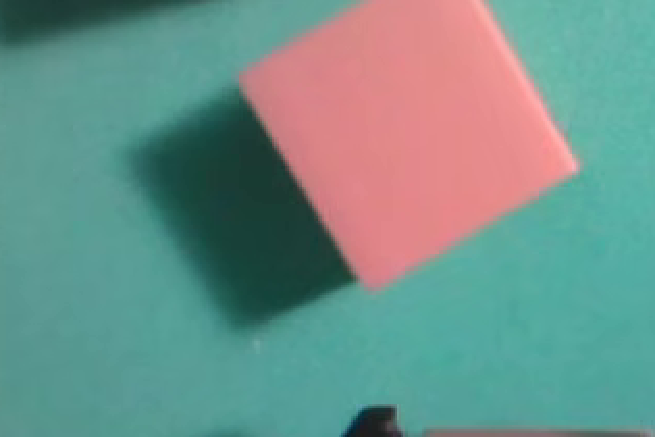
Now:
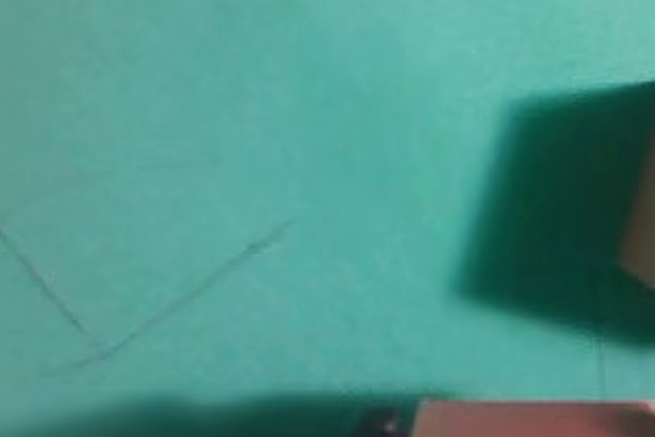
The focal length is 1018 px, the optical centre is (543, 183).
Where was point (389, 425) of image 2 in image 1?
on the gripper
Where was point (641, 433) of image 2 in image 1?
moved
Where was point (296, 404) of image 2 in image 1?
out of view
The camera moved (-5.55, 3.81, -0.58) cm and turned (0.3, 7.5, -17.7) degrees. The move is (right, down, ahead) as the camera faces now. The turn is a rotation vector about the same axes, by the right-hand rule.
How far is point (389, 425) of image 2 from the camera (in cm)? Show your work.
In image 1: it moves with the camera, so can't triangulate
Depth: about 11.2 cm
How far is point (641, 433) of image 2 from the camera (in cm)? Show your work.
In image 1: it moved, so can't triangulate
Depth: about 11.5 cm
